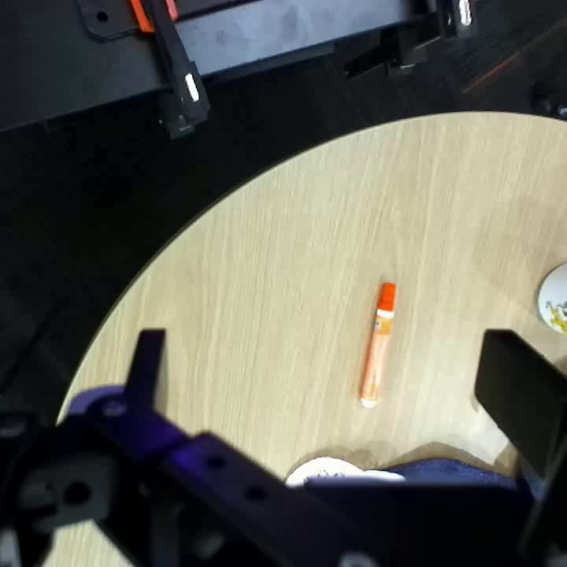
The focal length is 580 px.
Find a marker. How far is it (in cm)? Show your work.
Position in the image: (379, 345)
Edges: (365, 407), (390, 282)
Size in the image = sqrt((390 - 365)^2 + (407 - 282)^2) = 127 px
Real size ≈ 13.3 cm
Depth = focal length * real size / size in the image = 580 * 13.3 / 127 = 60.7 cm
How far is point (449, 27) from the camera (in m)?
0.449
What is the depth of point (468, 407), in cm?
63.3
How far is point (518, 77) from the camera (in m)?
1.313
